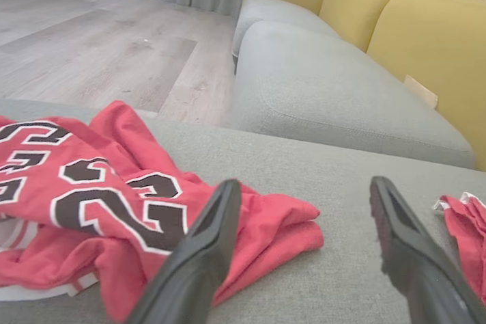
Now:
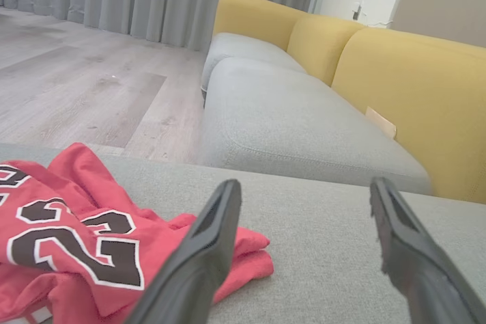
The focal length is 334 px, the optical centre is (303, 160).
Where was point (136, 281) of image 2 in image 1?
hidden
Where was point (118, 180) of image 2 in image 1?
[159, 142]
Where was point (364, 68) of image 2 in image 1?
[403, 32]
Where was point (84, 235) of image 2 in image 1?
[130, 198]
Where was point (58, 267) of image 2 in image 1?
[104, 231]
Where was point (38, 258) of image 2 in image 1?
[83, 221]
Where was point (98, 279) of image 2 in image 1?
[147, 245]
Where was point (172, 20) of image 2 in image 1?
out of view
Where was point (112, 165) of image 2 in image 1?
[152, 126]
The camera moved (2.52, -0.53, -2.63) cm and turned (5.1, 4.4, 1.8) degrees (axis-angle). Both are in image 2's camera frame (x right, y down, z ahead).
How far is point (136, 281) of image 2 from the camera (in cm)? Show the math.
Same point in image 1: hidden, so can't triangulate
Estimated depth ≈ 22.0 cm
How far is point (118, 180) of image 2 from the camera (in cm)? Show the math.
Same point in image 1: (159, 142)
Lens distortion: small
Corrected for the turn = (159, 142) rotated by (-5.1, -4.4, -1.8) degrees = (127, 177)
Parallax in x = 127 - 118 = 9 px, too small to triangulate
Estimated depth ≈ 38.6 cm
